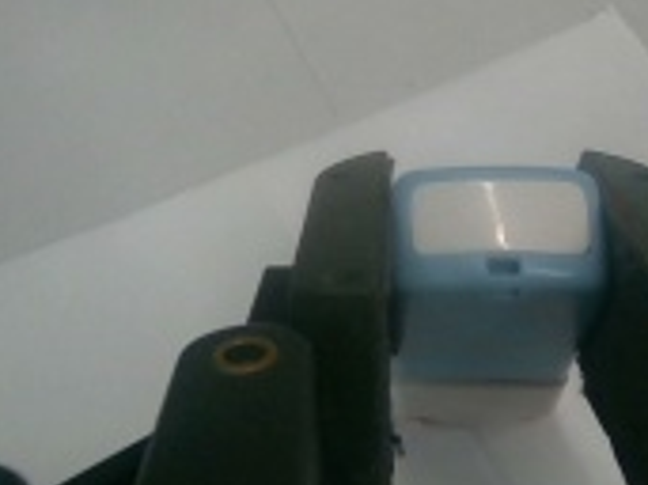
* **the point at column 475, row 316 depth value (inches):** 3.4
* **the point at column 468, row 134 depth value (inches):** 5.9
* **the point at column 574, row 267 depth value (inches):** 3.3
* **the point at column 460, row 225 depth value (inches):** 3.4
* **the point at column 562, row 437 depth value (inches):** 4.9
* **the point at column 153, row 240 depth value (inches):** 5.8
